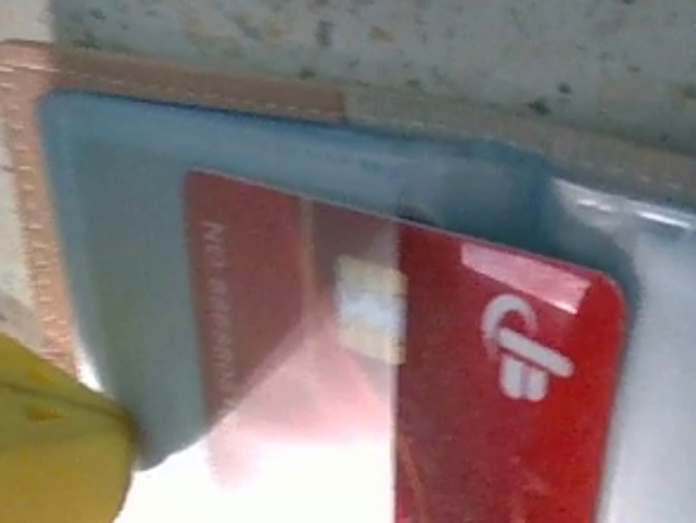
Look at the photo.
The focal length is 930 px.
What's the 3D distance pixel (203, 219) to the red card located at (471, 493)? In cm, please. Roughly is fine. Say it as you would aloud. Four centimetres.
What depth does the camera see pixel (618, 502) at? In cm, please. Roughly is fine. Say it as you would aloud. Nine centimetres.
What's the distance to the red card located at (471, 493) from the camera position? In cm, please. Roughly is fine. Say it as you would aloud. Ten centimetres.
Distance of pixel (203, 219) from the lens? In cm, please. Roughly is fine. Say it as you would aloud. Eleven centimetres.
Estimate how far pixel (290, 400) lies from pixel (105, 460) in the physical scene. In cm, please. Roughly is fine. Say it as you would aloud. Three centimetres.
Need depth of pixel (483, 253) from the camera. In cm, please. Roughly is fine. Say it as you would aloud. Nine centimetres.
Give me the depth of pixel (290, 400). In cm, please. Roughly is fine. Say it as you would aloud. Eleven centimetres.
